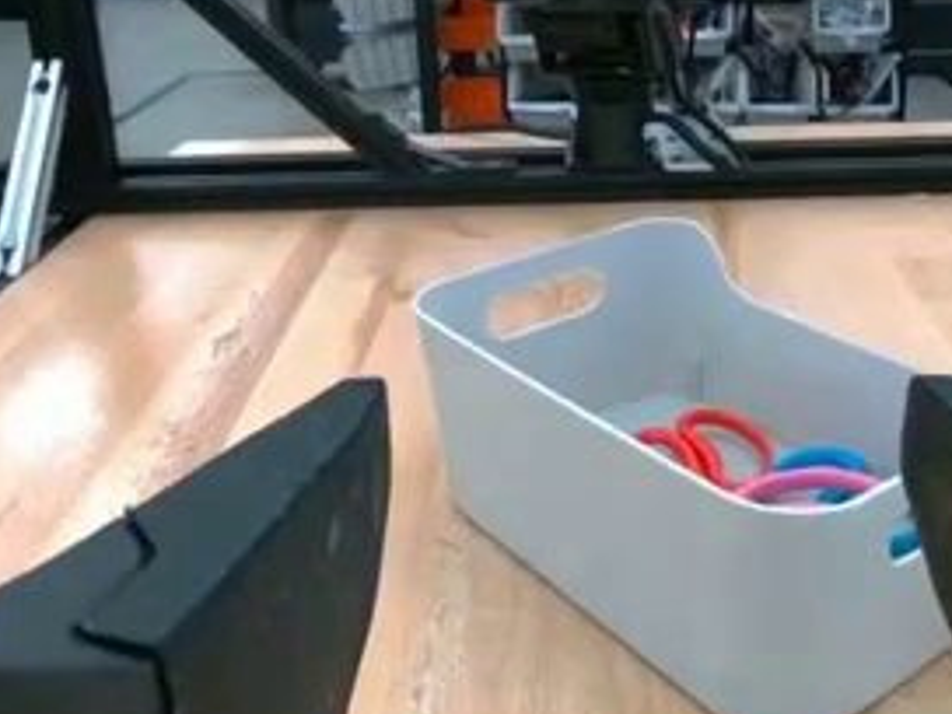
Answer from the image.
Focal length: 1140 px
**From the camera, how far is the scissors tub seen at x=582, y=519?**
34.4 cm.

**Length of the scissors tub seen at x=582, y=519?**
About 20.6 cm.

